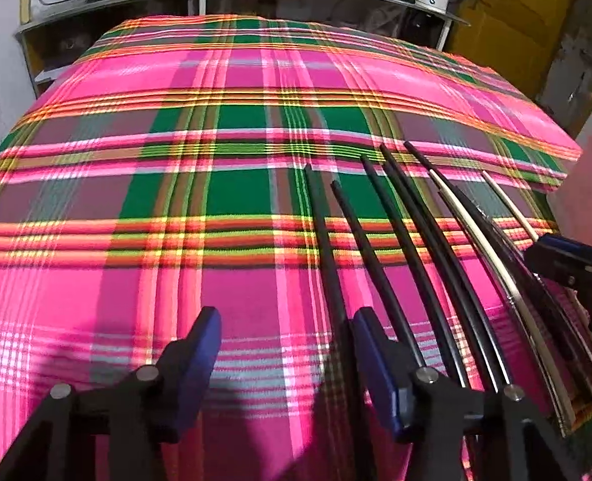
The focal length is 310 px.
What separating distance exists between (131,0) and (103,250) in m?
1.07

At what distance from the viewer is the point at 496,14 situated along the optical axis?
0.97 metres

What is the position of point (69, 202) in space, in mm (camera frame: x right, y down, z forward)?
(-132, -21, 144)

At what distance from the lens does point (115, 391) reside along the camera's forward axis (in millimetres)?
63

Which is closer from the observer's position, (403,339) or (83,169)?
(403,339)

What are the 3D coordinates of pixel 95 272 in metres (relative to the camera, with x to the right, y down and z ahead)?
(-0.095, 0.016, 0.124)

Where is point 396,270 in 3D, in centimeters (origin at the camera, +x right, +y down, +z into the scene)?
(5.1, 1.5, 15.2)

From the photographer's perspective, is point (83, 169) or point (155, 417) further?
point (83, 169)

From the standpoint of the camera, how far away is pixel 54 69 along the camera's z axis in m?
0.83

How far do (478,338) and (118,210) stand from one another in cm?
20.0

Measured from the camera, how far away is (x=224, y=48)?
29.8 cm

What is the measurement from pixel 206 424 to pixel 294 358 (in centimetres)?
4.4

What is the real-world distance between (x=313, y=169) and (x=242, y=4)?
1345mm

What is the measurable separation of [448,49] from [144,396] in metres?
1.67

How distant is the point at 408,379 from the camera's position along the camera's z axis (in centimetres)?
7.5

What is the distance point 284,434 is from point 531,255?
0.17m

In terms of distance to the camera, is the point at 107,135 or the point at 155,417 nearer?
the point at 155,417

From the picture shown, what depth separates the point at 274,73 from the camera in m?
0.26

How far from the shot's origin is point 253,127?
203 mm

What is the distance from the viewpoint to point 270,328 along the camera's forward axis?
0.409ft

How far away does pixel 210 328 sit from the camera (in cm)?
10.2

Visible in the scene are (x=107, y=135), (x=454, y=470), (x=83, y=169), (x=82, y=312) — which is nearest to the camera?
(x=454, y=470)

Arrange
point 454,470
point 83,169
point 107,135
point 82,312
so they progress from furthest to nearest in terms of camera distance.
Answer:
point 107,135
point 83,169
point 82,312
point 454,470
